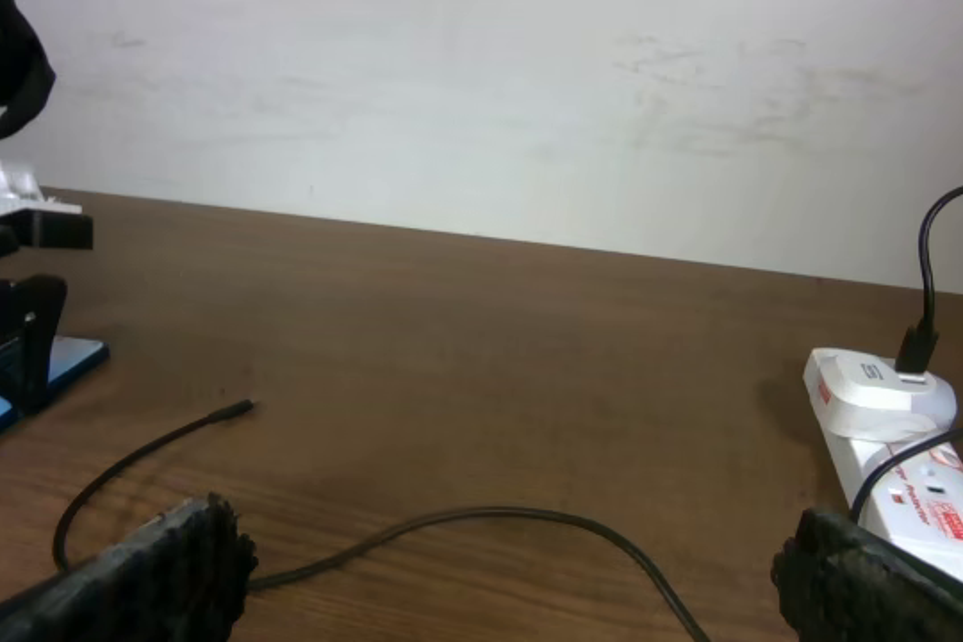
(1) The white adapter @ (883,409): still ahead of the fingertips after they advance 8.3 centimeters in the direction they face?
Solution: Yes
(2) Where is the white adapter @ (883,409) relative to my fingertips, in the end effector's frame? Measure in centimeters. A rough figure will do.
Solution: Right: 20 centimeters, then down: 11 centimeters, then forward: 20 centimeters
